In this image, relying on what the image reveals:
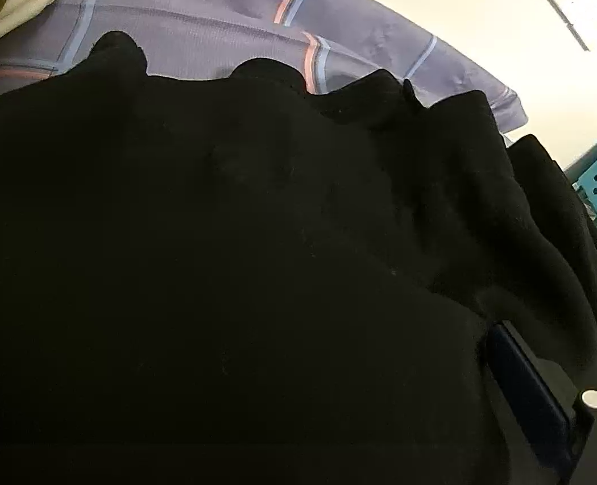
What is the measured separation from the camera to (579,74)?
1.282 feet

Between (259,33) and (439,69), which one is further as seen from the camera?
(439,69)

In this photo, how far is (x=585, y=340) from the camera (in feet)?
0.338

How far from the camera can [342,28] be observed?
1.037ft

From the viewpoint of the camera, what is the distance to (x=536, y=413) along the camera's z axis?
0.067 m

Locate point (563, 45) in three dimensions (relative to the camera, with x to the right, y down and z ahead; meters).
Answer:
(0.377, -0.287, 0.342)

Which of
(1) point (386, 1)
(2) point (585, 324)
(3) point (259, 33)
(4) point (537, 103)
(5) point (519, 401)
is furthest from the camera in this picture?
(4) point (537, 103)

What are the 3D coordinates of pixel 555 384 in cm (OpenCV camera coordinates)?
(6.5, 3.9, 6.8)

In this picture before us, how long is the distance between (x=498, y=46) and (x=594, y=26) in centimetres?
17.8

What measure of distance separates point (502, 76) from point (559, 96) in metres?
0.156

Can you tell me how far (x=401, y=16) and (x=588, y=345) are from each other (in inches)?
14.51

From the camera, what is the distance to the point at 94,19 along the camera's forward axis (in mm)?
157

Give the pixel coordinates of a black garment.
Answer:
(235, 237)

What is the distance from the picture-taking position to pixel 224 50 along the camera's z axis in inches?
7.77

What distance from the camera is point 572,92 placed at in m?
0.430

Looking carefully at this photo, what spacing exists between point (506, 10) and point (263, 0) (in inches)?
11.52

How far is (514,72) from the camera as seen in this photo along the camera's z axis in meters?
0.397

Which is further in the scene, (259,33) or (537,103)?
(537,103)
